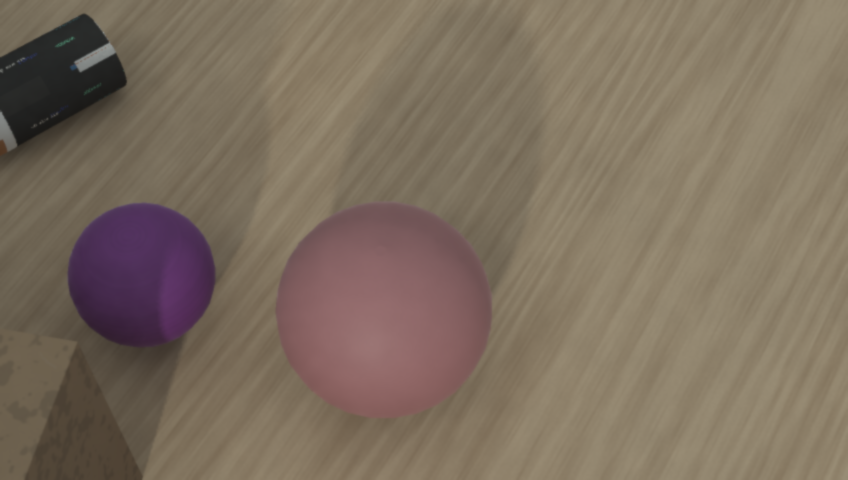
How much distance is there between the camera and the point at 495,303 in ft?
1.211

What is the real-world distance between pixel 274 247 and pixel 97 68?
80 millimetres

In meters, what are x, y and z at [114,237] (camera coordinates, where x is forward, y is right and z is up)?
(0.335, -0.081, 0.001)

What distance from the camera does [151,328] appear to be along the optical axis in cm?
33.9

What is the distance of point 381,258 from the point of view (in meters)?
0.311

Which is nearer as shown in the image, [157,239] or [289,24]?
[157,239]

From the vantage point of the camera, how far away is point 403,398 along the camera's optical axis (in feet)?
1.041

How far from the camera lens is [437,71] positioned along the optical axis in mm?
417

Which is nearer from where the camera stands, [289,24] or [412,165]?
[412,165]

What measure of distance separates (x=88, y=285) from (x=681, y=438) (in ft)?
0.537

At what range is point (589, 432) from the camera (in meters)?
0.347

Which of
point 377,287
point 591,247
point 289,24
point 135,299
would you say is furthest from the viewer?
point 289,24

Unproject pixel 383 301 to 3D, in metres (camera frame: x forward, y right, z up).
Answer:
(0.307, -0.010, -0.015)

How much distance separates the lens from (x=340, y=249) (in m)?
0.314

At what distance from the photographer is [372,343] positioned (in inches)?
12.13

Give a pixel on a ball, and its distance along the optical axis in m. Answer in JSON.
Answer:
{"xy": [384, 309], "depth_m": 0.307}

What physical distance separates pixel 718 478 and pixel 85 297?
174 mm

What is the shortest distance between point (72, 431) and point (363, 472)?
0.087m
